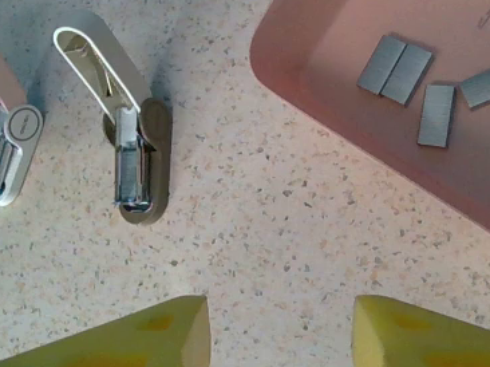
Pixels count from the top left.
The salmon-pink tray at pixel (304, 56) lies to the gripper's right.
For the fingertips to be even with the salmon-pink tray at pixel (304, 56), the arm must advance 7.0 inches.
